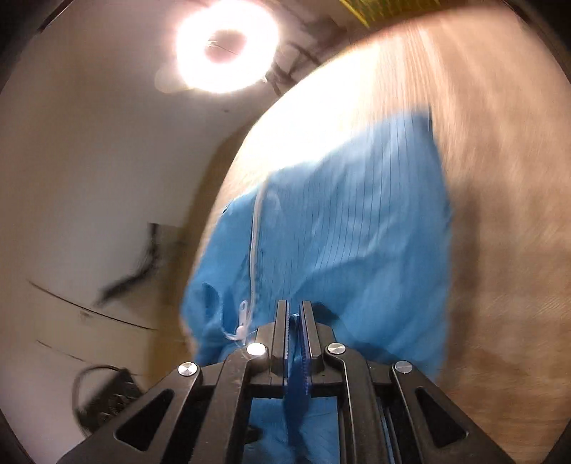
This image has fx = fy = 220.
### Depth to pixel x=211, y=180, please. Reply in plain English.
6.8 ft or so.

### I'd like to know the distance between pixel x=143, y=327 and pixel x=211, y=180. Reply in plain English.
About 6.4 ft, straight-line.

### Are the camera and pixel x=182, y=349 separated by more than 9.8 ft?
No

### Distance of pixel x=124, y=236 relative to pixel x=158, y=368? Reply in plain English.
That's roughly 4.7 ft.

